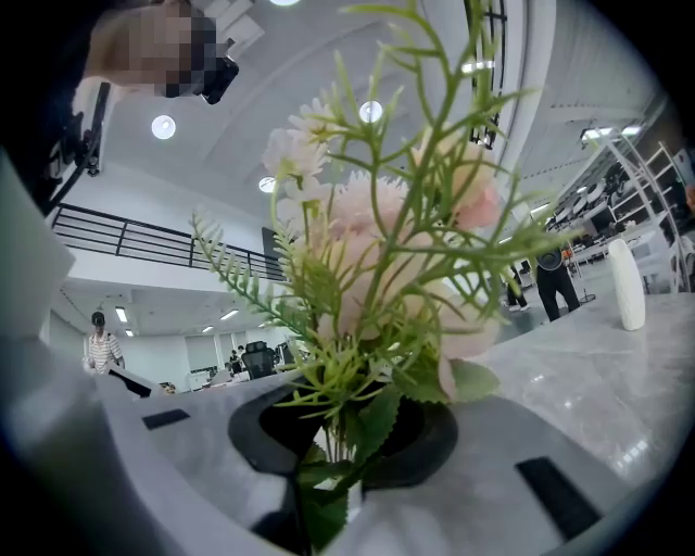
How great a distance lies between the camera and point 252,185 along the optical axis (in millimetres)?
3531

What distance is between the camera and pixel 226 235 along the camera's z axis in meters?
3.329

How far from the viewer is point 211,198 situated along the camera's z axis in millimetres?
3154

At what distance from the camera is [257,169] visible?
3.298 m
